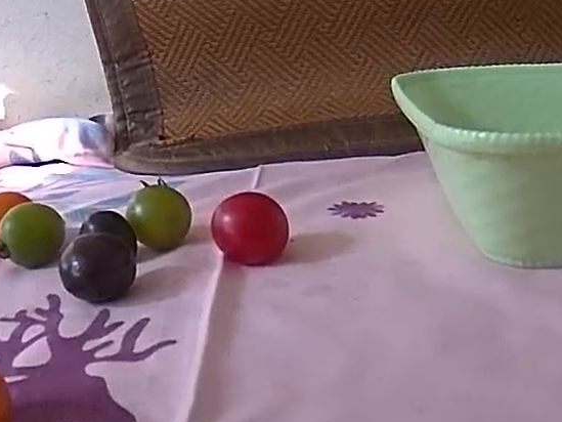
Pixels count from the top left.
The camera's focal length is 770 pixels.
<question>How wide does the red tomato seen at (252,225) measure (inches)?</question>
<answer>roughly 1.2 inches</answer>
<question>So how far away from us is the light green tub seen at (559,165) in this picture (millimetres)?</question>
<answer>roughly 230 millimetres</answer>
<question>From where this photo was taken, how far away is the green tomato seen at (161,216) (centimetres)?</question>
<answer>roughly 32.6 centimetres</answer>
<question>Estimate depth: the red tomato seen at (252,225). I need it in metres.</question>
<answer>roughly 0.296 metres</answer>
